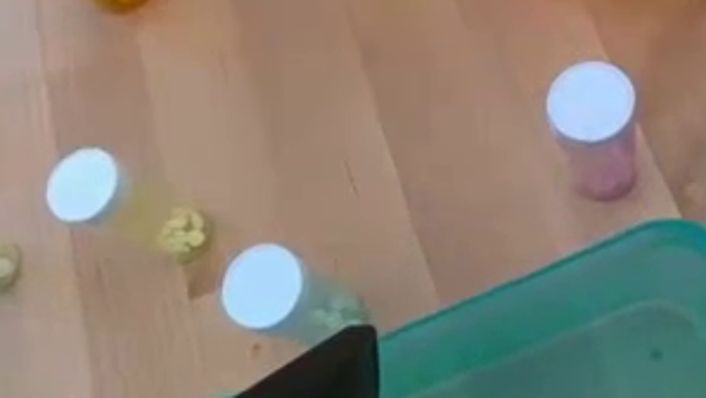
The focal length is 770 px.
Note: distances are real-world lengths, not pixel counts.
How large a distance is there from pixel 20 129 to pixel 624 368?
0.29 m

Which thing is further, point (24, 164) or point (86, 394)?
point (24, 164)

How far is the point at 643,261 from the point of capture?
0.24m

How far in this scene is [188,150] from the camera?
0.35 metres

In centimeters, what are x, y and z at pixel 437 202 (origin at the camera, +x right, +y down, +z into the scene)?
(3.3, 0.1, 29.7)

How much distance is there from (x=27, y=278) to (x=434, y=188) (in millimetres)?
179

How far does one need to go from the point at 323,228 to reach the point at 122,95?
0.12m

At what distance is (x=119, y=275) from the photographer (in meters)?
0.34

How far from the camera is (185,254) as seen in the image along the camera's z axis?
329mm

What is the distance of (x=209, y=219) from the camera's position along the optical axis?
33.2 centimetres

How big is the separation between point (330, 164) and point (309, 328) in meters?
0.09

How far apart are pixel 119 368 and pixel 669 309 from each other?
0.21 meters

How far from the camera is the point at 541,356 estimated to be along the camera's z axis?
26.2 centimetres

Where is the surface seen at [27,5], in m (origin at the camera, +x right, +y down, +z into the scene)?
(-0.153, -0.092, 0.411)

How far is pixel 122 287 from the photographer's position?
0.34 metres

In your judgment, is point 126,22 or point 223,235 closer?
point 223,235

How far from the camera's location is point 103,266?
343mm

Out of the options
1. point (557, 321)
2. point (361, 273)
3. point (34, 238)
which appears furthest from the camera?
point (34, 238)

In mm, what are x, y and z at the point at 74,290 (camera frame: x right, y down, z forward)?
(-112, 38, 344)

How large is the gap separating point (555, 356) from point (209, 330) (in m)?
0.14

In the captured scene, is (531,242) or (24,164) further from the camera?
(24,164)

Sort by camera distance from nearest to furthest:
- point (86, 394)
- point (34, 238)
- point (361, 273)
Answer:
point (361, 273) < point (86, 394) < point (34, 238)

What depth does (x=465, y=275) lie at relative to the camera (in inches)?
11.13
